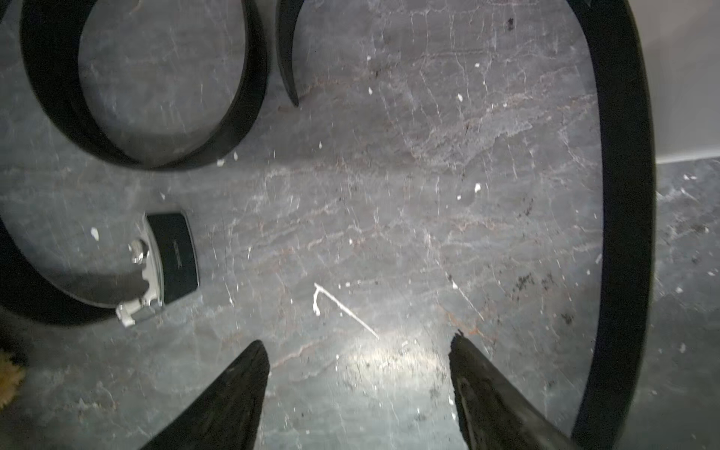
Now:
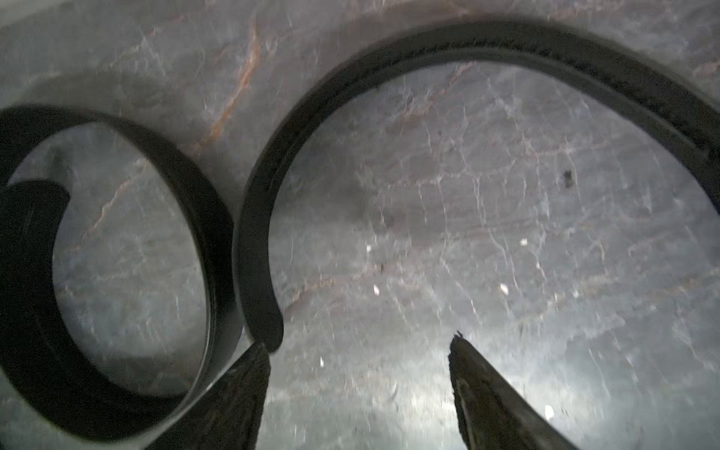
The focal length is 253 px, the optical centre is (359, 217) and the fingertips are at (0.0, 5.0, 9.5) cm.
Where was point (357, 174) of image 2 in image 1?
[367, 1]
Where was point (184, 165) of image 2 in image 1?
out of view
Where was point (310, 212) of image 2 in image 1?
[327, 24]
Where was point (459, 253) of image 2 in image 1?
[433, 68]
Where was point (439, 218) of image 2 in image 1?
[422, 41]
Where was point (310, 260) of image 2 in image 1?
[322, 62]
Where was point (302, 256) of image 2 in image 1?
[316, 59]
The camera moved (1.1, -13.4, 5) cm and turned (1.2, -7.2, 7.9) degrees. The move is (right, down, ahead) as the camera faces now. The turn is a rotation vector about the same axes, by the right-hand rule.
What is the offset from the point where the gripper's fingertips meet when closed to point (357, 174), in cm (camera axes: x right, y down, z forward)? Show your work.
In image 1: (367, 1)
Lens distortion: small
Without the rotation = (367, 1) rotated by (-1.2, 7.2, -7.9) degrees = (369, 8)
Shift in y = 8 - 174 = -166 px
Pixels from centre = 8 - 217 = -209 px
Depth = (focal length * move down - pixels from centre * move ahead) / shift = (253 * (-13.4) - (-209) * 5) / (-166) = (-3390.2 - (-1045)) / (-166) = -2345.2 / (-166) = 14.1 cm
Right of the camera ~ -0.1 cm
Down from the camera ~ -2.2 cm
Offset = (right, down, depth) - fingertips = (-0.1, -2.2, 14.1) - (0.0, 5.0, 9.5) = (-0.1, -7.2, 4.6) cm
Between the fingers? no
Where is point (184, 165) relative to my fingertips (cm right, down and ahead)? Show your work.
In image 1: out of view, so can't triangulate
Estimated depth ~ 15.5 cm
Right of the camera ~ -10.7 cm
Down from the camera ~ -3.0 cm
Offset = (right, down, depth) - fingertips = (-10.7, -3.0, 15.5) - (0.0, 5.0, 9.5) = (-10.7, -8.0, 6.0) cm
Between the fingers? no
